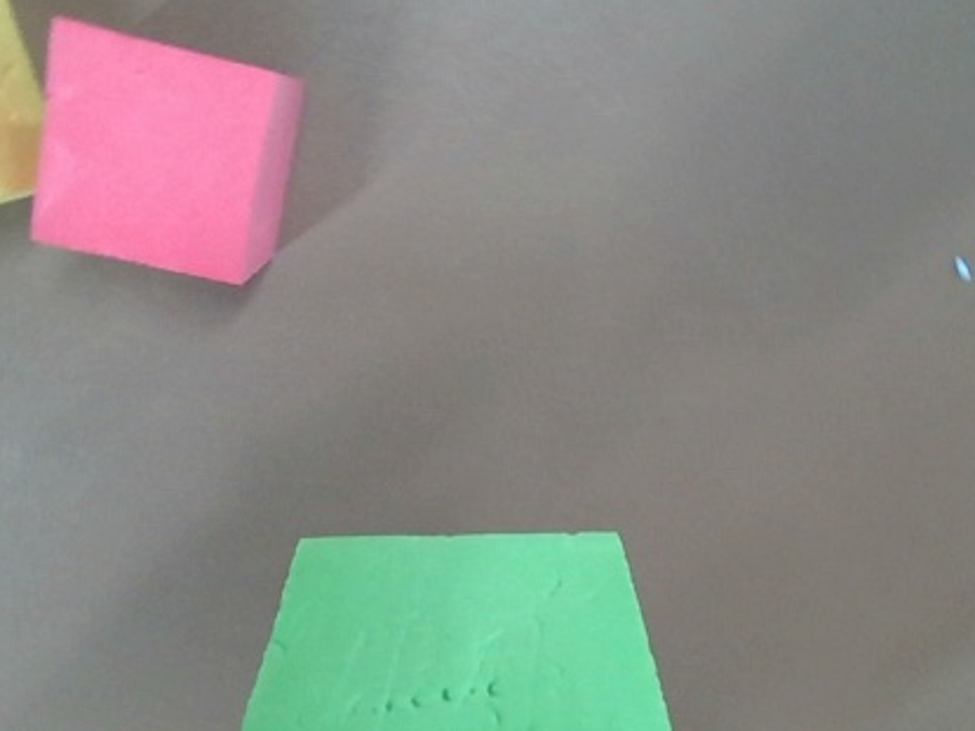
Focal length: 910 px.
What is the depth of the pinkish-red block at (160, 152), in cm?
24.7
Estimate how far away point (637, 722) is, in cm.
12.9
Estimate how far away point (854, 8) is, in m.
0.306
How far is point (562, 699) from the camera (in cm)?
13.4
